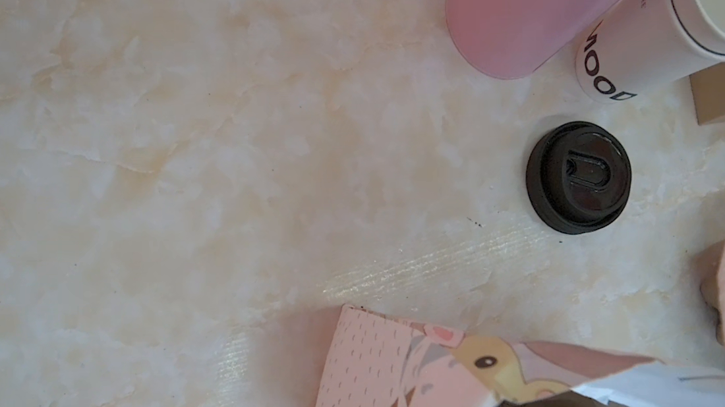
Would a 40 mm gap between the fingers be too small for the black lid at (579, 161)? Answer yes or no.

Yes.

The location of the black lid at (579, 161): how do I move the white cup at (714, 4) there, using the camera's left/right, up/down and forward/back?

42 mm left, then 71 mm down, then 91 mm forward.

